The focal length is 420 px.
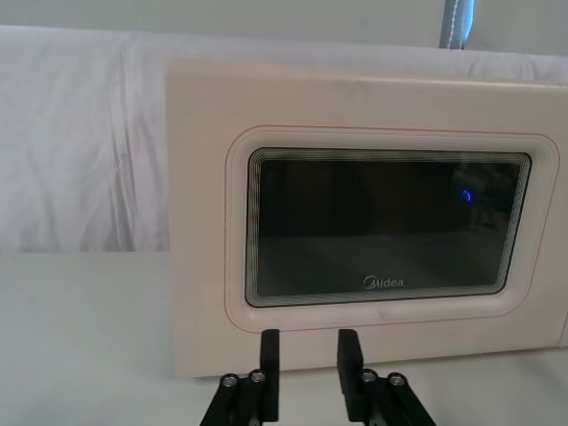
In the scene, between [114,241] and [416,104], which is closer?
[416,104]

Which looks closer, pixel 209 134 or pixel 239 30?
pixel 209 134

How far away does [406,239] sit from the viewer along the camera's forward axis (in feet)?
1.089

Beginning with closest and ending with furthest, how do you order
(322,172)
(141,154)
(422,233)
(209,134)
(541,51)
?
(209,134) → (322,172) → (422,233) → (141,154) → (541,51)

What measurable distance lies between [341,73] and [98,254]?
0.465 metres

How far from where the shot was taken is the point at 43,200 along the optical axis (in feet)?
2.059

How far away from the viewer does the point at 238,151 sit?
0.274 m

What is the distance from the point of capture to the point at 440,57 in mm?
651

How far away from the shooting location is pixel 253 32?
833mm

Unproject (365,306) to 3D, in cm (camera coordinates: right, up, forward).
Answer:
(6.7, -7.6, 34.0)

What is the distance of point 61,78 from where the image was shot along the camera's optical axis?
58.3cm

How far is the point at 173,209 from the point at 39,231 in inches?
18.65

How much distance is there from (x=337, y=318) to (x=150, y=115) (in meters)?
0.435

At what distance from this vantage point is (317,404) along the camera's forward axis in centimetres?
32.9

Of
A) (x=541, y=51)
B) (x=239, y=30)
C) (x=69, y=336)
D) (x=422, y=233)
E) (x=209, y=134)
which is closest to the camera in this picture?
(x=209, y=134)

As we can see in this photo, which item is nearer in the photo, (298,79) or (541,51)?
(298,79)

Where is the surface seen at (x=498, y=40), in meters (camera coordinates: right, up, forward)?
(0.481, 0.387, 0.908)

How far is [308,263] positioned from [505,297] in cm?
18.5

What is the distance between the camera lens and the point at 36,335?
40.8cm

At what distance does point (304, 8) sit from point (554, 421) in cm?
78.9

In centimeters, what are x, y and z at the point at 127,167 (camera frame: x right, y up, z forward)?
(-23.9, 7.0, 63.2)

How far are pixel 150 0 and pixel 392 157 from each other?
69.5 cm

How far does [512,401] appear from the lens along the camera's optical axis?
1.104 feet
